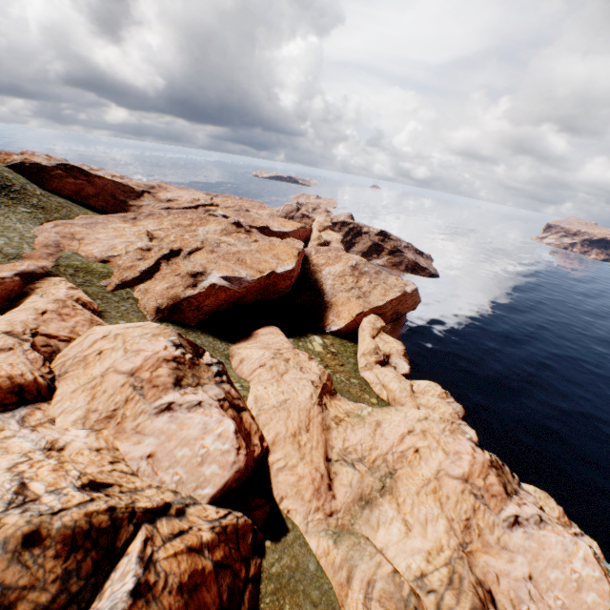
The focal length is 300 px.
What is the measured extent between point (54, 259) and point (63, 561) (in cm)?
3719

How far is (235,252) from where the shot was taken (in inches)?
2023

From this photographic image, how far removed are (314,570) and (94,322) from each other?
26.8m

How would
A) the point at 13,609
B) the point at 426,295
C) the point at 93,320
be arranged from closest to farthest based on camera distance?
the point at 13,609 → the point at 93,320 → the point at 426,295

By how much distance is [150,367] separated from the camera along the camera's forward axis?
21.6 m

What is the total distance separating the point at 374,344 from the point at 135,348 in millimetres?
32298

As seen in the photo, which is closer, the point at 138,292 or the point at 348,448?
the point at 348,448

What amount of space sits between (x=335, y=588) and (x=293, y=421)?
35.3 ft

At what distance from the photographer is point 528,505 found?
22.5 m

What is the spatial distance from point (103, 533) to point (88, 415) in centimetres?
1013

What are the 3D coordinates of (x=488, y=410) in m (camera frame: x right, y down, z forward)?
(26.02, 14.93, 43.25)

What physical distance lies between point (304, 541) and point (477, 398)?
120ft

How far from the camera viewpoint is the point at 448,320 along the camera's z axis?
66.8 metres

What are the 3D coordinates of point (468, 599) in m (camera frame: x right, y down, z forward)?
(9.23, 16.60, 17.22)

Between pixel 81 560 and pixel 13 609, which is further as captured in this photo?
pixel 81 560

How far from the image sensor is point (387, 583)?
54.6ft

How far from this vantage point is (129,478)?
16141 mm

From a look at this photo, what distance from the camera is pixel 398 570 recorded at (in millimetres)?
18469

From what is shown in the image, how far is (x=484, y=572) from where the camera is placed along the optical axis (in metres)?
19.3

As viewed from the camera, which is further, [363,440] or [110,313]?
[110,313]

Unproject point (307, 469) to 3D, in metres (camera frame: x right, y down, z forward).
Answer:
(0.18, 12.17, 22.58)

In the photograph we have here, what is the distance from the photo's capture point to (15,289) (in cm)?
2862

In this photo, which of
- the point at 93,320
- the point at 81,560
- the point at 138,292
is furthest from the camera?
the point at 138,292
